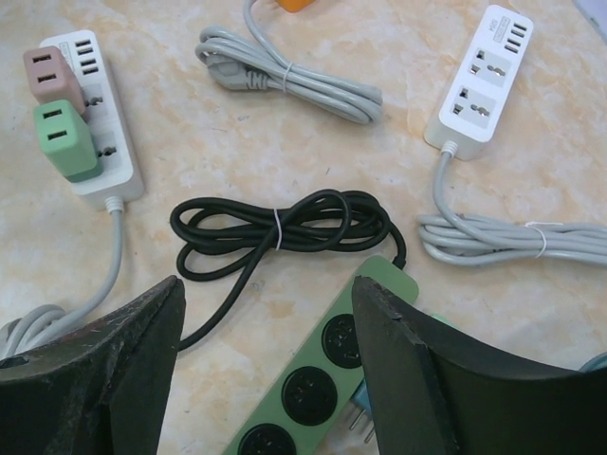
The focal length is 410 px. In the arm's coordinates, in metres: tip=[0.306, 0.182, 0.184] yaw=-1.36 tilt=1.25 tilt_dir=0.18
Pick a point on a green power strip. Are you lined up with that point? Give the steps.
Green power strip: at (291, 421)
Where the gripper would land if lowered vertically: (256, 341)
Gap right in the picture ≈ 0.023 m
Gap up in the picture ≈ -0.053 m
Picture right, in the arm's axes = (cos(yaw), sin(yaw)) = (cos(-1.36), sin(-1.36)) = (0.209, -0.978)
Picture up, in the arm's axes = (-sin(yaw), cos(yaw)) = (0.978, 0.209)
Move = gap right · picture right + gap up · picture up = 0.023 · (0.209, -0.978) + (-0.053) · (0.978, 0.209) = (-0.047, -0.034) m
New position = tip + move = (0.306, 0.182) + (-0.047, -0.034) = (0.259, 0.148) m
Length of the move = √((-0.047)² + (-0.034)²) = 0.058 m
Lined up (within 0.02 m)? 0.058 ≥ 0.02, so no
